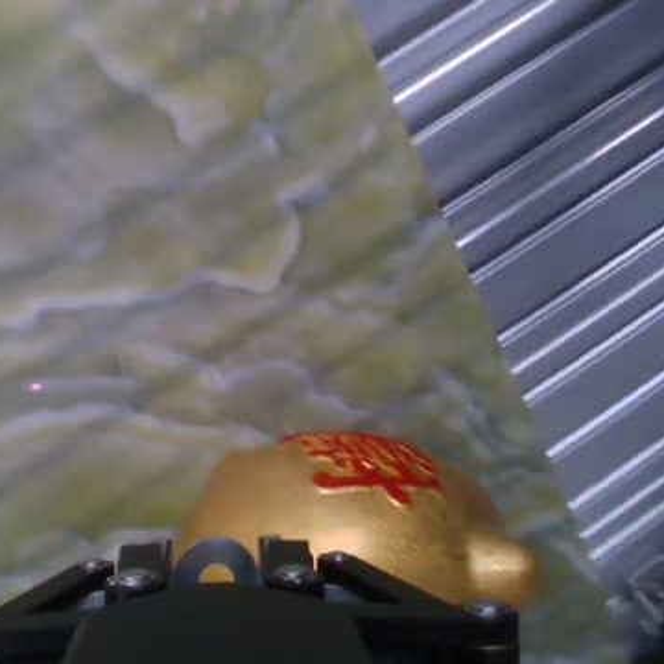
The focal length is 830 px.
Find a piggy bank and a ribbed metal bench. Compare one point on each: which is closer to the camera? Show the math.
Piggy bank: pixel (355, 517), depth ≈ 31.6 cm
Ribbed metal bench: pixel (631, 240), depth ≈ 43.8 cm
Depths: 31.6 < 43.8
Closer: piggy bank
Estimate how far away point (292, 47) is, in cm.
36.2
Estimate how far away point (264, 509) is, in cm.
32.3
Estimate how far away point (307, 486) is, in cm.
32.6
